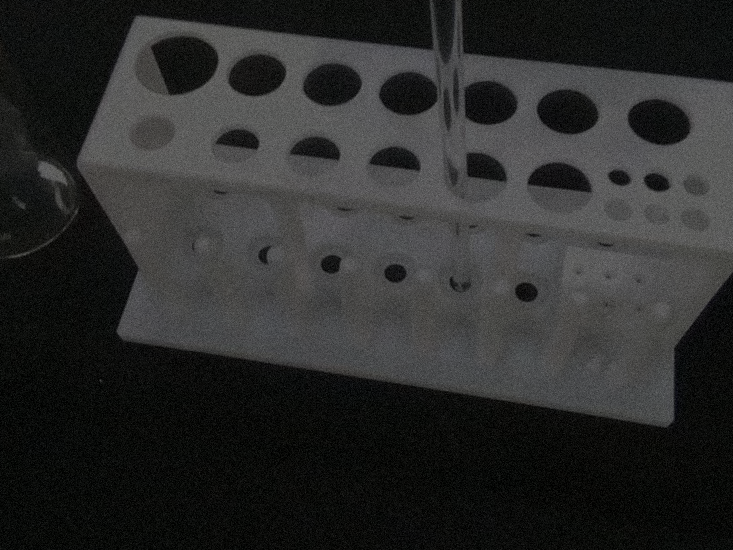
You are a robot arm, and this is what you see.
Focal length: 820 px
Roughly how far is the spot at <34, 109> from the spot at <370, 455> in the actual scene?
7.7 in
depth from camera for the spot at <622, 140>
11.2 in
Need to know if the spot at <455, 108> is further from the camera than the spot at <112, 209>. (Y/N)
N
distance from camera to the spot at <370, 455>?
12.8 in
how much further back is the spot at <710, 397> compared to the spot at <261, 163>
1.9 in
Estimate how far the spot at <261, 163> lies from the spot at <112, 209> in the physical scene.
2.7 in
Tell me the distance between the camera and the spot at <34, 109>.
13.4 in
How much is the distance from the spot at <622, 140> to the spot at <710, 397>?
4.6 in
